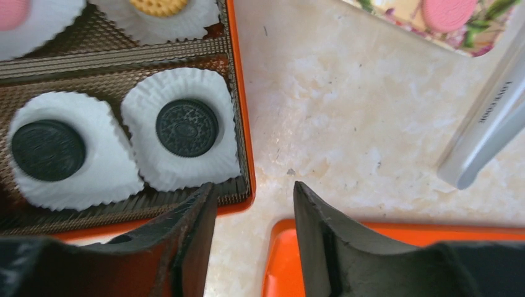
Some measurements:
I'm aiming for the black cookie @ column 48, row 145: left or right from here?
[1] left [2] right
[1]
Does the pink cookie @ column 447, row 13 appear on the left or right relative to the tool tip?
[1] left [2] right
[2]
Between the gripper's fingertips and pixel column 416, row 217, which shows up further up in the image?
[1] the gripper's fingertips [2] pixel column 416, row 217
[1]
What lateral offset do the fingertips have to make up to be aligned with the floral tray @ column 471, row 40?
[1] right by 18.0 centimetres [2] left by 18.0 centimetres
[1]
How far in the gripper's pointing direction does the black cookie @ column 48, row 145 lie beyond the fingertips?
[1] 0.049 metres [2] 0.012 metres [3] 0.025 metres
[1]
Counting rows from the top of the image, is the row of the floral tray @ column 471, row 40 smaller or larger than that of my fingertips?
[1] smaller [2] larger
[1]
